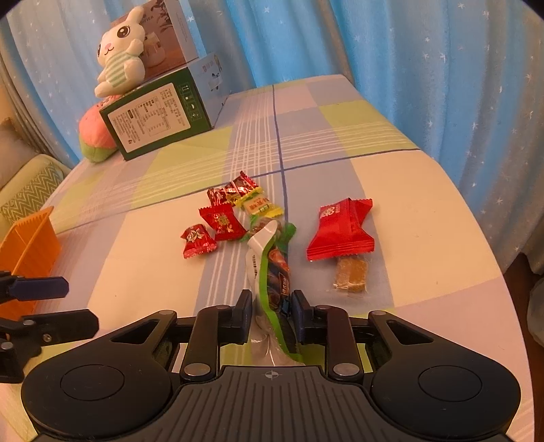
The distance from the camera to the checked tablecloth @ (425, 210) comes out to 0.194 m.
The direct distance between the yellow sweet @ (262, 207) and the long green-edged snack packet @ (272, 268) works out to 0.105 m.
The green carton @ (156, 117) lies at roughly 0.390 m from the camera.
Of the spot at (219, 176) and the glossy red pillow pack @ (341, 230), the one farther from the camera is the spot at (219, 176).
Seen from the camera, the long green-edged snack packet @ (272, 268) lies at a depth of 0.139 m.
